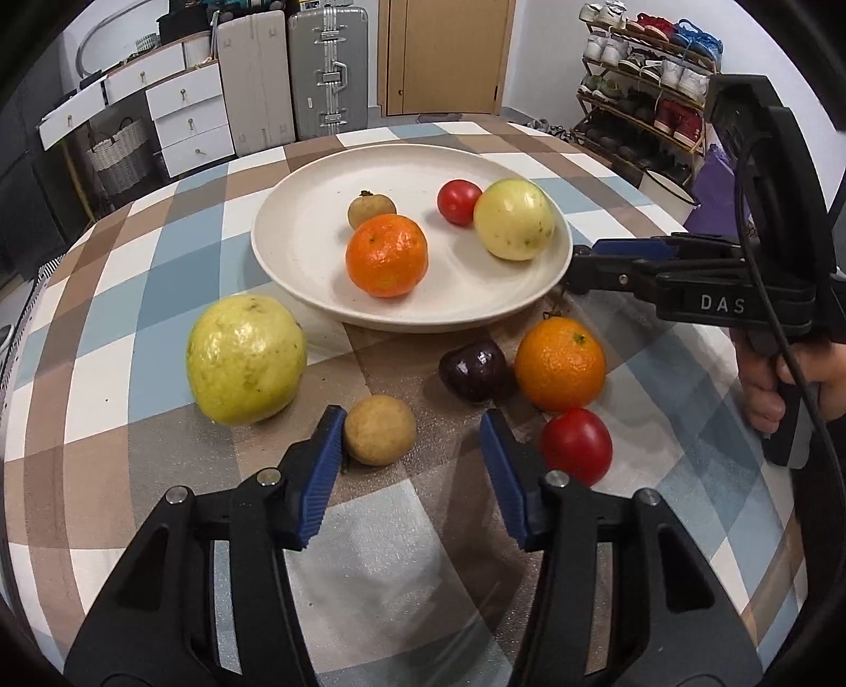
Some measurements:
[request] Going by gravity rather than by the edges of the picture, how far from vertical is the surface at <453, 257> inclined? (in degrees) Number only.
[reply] 89
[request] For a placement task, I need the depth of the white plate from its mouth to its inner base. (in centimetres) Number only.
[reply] 2.5
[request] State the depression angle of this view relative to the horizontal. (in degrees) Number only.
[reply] 55
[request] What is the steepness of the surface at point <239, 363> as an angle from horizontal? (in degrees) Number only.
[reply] 39
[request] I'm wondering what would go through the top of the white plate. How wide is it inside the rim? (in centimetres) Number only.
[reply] 19.1
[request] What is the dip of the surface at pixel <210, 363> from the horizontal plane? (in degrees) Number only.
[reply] 30
